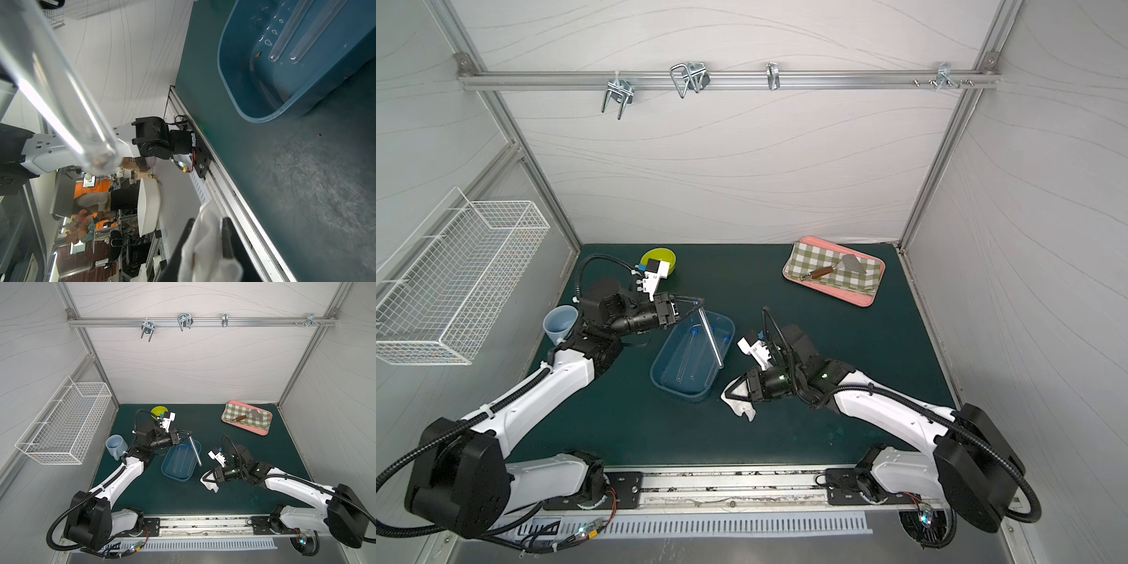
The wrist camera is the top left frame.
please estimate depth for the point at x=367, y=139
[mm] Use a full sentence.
The point at x=367, y=139 lies at roughly 129 millimeters from the camera.
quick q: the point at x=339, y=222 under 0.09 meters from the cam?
no
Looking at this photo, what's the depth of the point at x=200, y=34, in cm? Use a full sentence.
The depth of the point at x=200, y=34 is 43.5 centimeters.
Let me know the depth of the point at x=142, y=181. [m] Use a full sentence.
Measured from the camera, the point at x=142, y=181 is 0.712 meters away.
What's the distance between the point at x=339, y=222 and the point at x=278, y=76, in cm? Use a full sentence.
The direct distance between the point at x=339, y=222 and the point at x=278, y=76 works out to 17.8 centimeters.
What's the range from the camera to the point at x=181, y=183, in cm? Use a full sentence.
Seen from the camera, the point at x=181, y=183 lies at a depth of 50.4 centimeters.
